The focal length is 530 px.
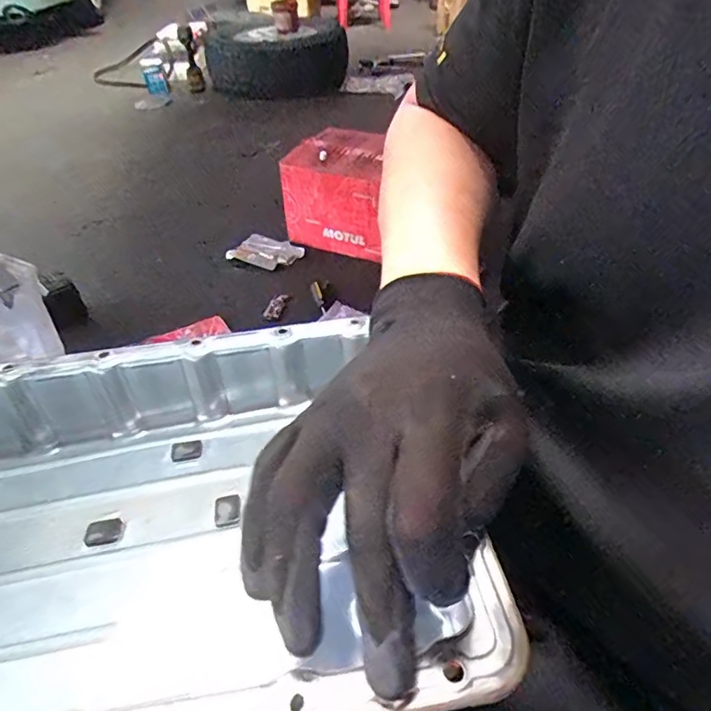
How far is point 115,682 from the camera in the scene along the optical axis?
0.249 metres

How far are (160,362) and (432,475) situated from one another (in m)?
0.246

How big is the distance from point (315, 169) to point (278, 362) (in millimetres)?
1041

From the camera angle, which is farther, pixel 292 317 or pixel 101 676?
pixel 292 317

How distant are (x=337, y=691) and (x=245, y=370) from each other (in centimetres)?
22.8

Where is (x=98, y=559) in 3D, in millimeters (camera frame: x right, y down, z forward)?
(-149, 118, 307)

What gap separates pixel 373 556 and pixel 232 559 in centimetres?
14.4

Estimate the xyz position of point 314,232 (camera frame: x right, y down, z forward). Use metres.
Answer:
(-0.110, -0.329, 1.421)

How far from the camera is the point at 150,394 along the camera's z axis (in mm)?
377

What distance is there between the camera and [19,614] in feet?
0.942

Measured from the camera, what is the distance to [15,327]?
0.811 m

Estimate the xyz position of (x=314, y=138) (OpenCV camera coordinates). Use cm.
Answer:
(-10.9, -57.4, 140.6)

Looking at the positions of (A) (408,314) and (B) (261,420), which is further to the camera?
(B) (261,420)

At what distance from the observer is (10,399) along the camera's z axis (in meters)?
0.357

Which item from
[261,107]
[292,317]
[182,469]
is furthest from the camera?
[261,107]

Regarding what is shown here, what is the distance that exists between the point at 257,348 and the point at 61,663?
20.3 cm

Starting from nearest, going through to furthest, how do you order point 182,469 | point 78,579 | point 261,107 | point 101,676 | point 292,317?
point 101,676 → point 78,579 → point 182,469 → point 292,317 → point 261,107

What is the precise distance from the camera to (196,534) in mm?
313

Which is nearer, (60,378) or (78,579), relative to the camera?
(78,579)

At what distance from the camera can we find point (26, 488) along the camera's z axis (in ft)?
1.170

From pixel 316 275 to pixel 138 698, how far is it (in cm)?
117.2

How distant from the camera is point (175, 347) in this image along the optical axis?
0.365 meters

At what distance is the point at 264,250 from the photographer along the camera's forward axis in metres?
1.413
